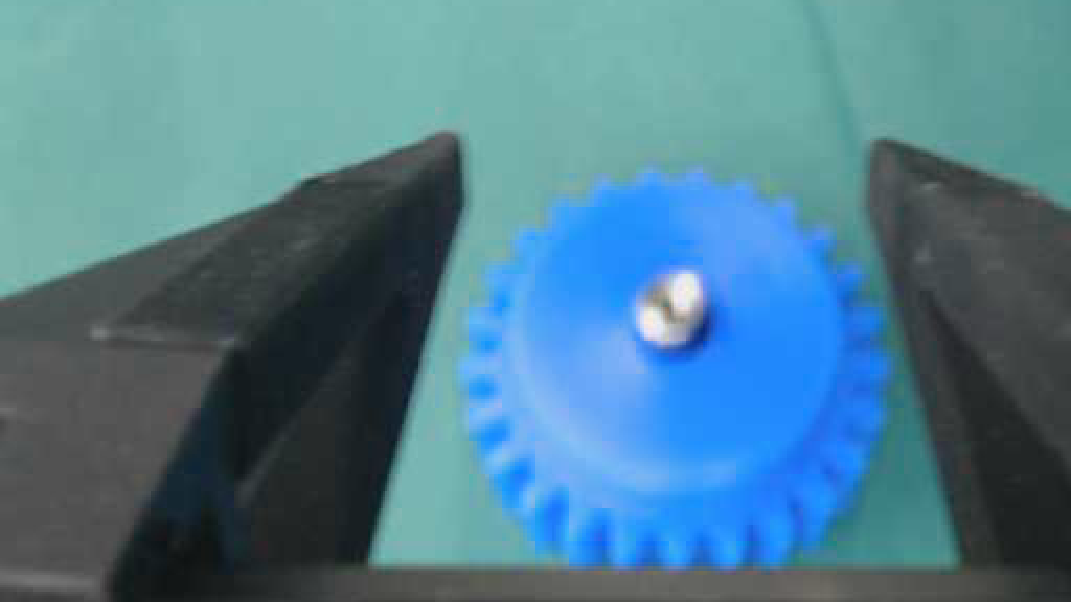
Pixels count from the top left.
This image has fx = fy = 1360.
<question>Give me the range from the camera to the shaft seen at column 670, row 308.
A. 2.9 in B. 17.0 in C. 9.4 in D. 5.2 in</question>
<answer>C</answer>
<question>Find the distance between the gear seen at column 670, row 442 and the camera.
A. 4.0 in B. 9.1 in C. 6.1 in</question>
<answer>B</answer>
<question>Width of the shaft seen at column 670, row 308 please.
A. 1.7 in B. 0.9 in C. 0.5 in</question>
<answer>C</answer>
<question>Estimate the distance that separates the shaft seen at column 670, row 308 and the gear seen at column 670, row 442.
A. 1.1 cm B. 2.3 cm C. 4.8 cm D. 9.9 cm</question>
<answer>B</answer>
